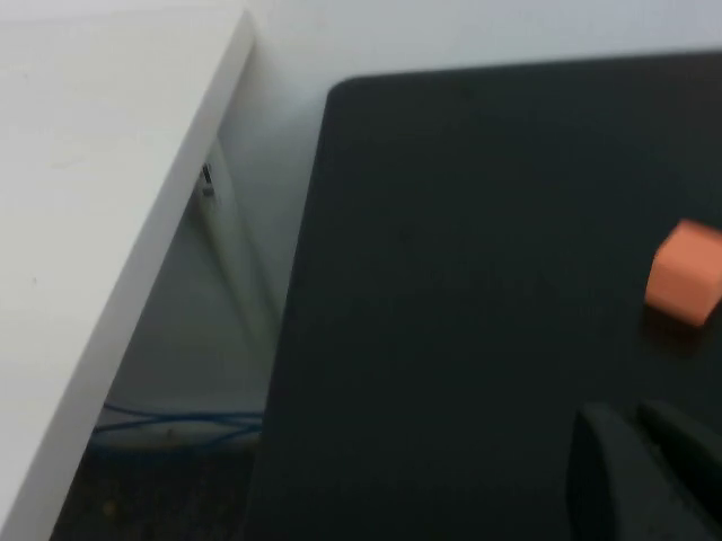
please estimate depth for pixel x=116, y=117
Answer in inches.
19.0 inches
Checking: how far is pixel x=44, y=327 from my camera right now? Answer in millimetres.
349 millimetres
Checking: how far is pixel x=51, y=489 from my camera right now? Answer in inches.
12.1 inches
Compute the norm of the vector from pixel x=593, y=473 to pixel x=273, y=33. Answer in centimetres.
55.8 centimetres
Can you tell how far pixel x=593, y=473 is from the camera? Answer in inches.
4.0 inches
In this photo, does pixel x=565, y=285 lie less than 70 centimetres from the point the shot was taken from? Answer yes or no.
yes
